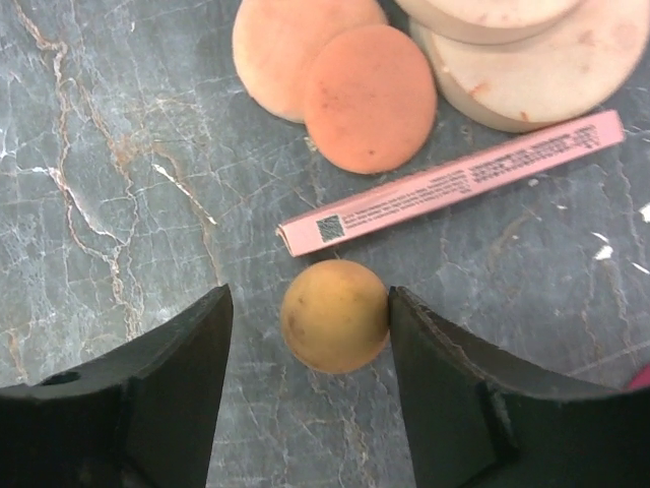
1. Nearer to camera: the point at (291,221), or the point at (208,422)?
The point at (208,422)
2. which is deeper the point at (194,357) or the point at (595,444)
The point at (194,357)
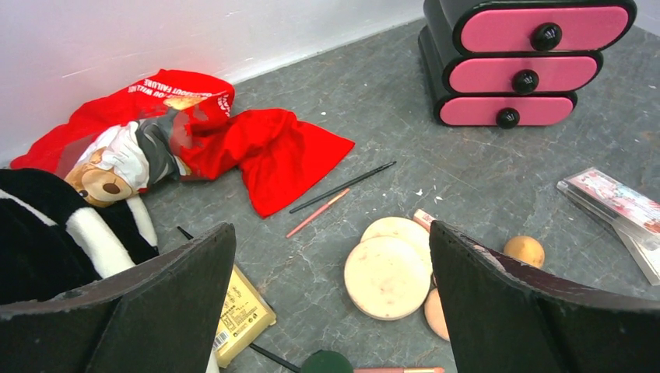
3. Nearer to camera: the point at (225,106), or the point at (605,266)?
The point at (605,266)
4. which is deeper the point at (148,112) or the point at (464,281)
The point at (148,112)
